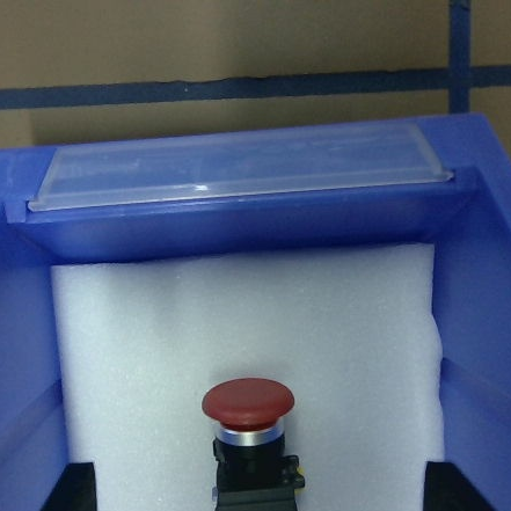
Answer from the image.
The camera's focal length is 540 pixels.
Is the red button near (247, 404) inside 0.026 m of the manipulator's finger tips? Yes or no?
No.
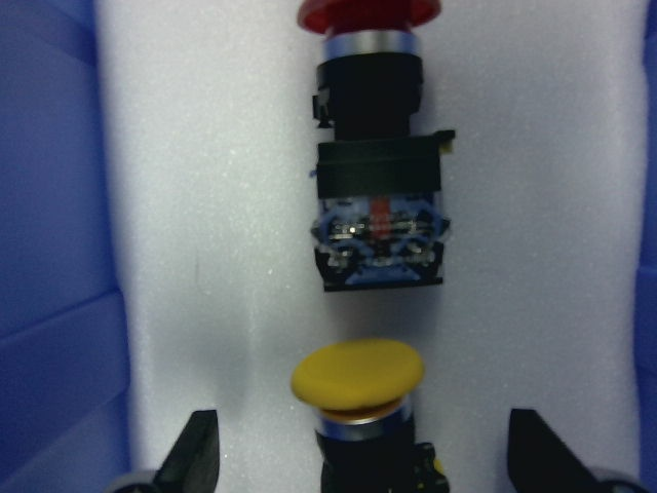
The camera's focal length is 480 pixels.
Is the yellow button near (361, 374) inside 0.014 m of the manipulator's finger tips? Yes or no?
No.
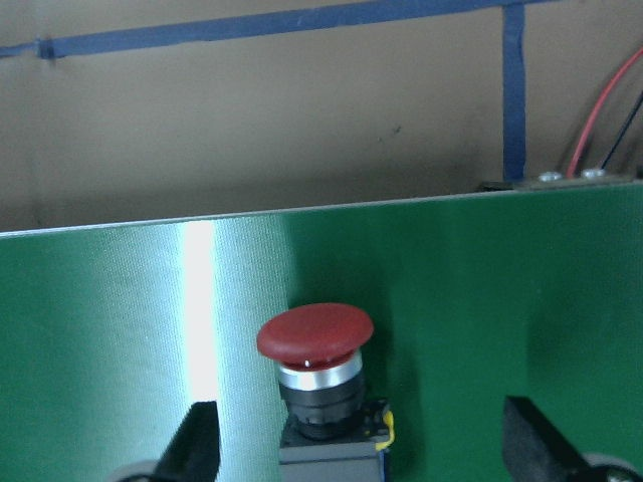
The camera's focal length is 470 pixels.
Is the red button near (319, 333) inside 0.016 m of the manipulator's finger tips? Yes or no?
No.
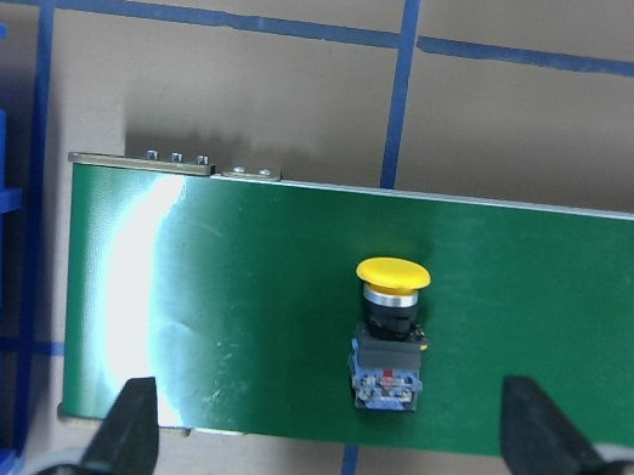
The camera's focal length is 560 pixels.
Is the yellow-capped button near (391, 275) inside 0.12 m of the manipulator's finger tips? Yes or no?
No.
